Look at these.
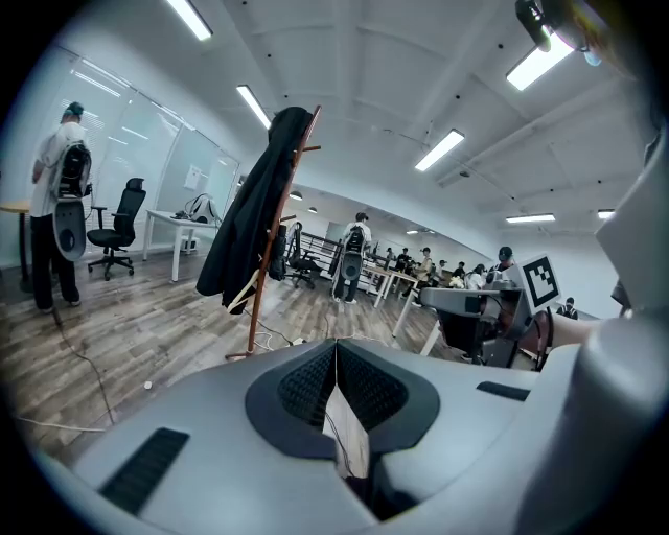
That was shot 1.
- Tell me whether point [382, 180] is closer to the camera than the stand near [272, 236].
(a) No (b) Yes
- (a) No
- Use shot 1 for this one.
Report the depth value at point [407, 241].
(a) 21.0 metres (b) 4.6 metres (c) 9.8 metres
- (b) 4.6 metres
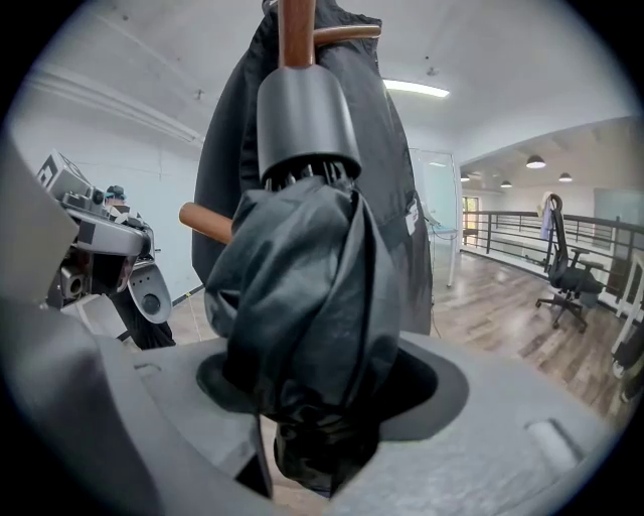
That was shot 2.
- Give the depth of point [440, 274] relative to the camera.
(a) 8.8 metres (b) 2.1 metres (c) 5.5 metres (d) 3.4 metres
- (b) 2.1 metres
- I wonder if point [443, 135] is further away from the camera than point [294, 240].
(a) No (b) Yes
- (b) Yes
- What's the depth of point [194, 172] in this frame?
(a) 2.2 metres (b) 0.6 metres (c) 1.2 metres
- (a) 2.2 metres
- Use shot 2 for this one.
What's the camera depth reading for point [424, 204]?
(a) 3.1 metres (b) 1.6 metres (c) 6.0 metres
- (b) 1.6 metres
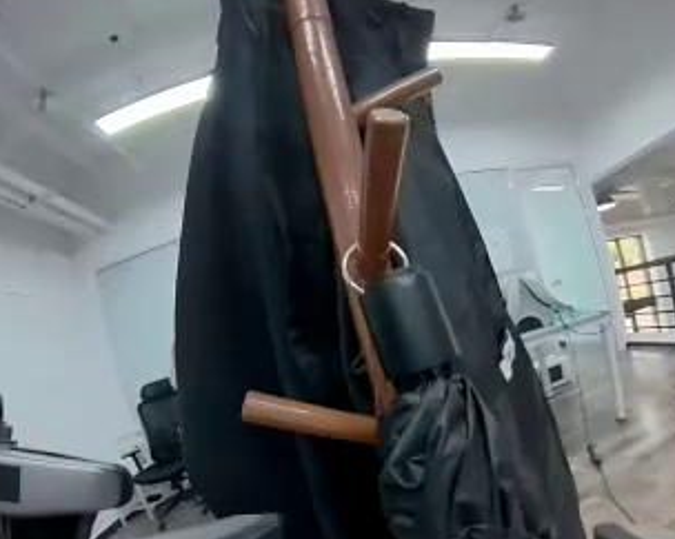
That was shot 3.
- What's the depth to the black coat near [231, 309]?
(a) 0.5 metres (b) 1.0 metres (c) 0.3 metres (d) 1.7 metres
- (c) 0.3 metres
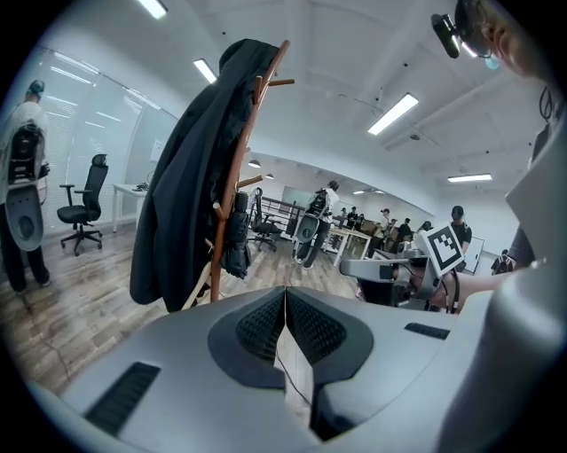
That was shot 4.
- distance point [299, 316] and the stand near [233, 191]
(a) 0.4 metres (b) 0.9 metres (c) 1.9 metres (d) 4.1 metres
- (a) 0.4 metres
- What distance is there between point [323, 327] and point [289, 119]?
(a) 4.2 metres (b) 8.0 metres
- (a) 4.2 metres
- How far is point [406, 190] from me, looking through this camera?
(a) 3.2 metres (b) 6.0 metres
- (a) 3.2 metres
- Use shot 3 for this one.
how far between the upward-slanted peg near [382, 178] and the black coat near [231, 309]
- 0.2 metres
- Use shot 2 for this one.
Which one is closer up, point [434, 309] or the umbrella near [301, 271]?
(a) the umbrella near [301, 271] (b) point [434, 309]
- (a) the umbrella near [301, 271]
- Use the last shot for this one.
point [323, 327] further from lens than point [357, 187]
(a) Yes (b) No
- (b) No
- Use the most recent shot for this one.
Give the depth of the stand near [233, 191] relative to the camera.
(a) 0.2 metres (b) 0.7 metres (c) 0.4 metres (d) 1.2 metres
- (c) 0.4 metres
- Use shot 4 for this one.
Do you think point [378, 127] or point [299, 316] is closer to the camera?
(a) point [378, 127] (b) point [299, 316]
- (b) point [299, 316]
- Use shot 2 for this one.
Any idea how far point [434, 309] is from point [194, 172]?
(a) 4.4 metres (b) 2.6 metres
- (a) 4.4 metres
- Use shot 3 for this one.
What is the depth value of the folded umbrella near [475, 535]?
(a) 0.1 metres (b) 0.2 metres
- (a) 0.1 metres
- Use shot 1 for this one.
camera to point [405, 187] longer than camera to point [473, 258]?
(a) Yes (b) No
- (b) No
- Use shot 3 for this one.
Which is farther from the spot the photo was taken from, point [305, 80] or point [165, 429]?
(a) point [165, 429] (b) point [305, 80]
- (a) point [165, 429]
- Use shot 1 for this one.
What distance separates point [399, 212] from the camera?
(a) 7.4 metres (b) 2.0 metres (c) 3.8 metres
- (c) 3.8 metres
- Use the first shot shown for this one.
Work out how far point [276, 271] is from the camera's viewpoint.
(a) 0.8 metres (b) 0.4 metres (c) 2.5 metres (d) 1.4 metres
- (a) 0.8 metres
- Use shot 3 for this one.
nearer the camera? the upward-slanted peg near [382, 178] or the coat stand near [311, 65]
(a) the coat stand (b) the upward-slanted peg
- (b) the upward-slanted peg
